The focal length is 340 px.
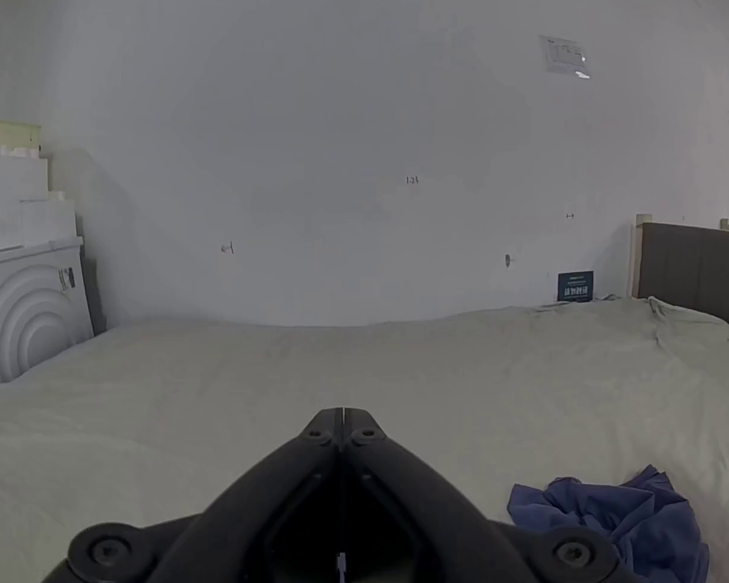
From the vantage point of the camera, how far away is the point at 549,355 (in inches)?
29.68

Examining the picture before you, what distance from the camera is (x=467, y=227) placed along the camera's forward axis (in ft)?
3.667

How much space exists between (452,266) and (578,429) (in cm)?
74.6

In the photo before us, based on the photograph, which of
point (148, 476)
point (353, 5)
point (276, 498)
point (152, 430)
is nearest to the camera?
point (276, 498)

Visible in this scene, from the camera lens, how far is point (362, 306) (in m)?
1.168

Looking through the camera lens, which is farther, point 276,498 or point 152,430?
point 152,430

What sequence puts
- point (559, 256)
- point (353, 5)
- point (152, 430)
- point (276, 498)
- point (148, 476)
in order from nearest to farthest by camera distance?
point (276, 498)
point (148, 476)
point (152, 430)
point (353, 5)
point (559, 256)

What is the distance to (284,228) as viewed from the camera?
1.103 metres

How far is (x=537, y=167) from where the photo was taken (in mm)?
1073

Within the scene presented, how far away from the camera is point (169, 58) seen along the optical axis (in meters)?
0.937

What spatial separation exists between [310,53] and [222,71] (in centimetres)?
32.5

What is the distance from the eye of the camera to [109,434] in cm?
45.5

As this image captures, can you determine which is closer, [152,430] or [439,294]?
[152,430]

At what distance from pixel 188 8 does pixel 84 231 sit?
101.7cm

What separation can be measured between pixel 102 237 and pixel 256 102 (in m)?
0.828

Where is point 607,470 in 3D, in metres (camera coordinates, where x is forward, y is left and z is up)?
(0.373, -0.355, -0.266)

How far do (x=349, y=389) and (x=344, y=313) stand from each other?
0.509 m

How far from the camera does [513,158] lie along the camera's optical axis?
106.6 cm

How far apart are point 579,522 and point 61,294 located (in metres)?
1.459

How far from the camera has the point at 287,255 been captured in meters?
1.124

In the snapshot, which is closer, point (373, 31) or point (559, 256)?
point (373, 31)

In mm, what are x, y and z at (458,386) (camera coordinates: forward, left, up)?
(668, -192, -197)

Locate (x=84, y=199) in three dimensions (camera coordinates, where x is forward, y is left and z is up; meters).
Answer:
(1.050, 1.161, 0.363)
